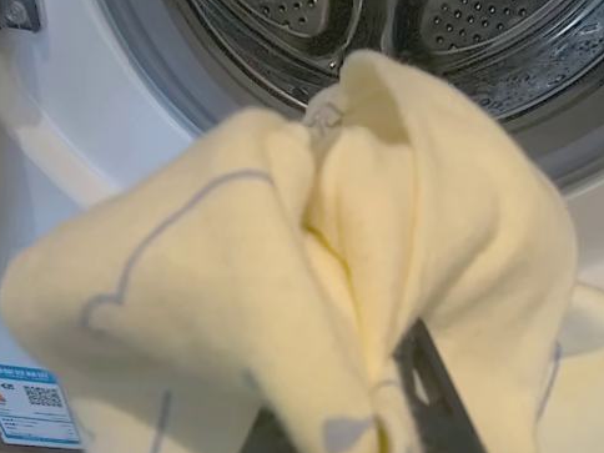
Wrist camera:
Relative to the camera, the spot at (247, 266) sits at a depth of 8cm.
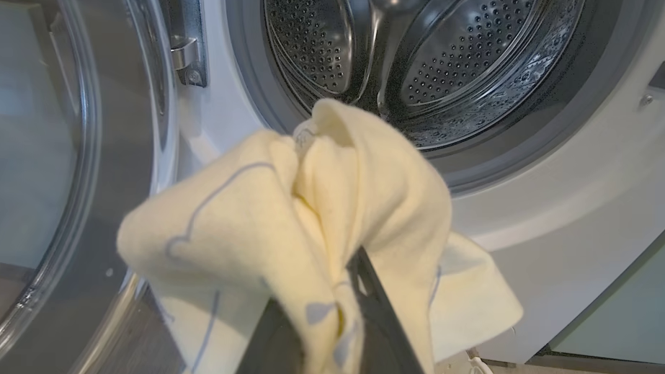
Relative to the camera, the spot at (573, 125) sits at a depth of 32cm.
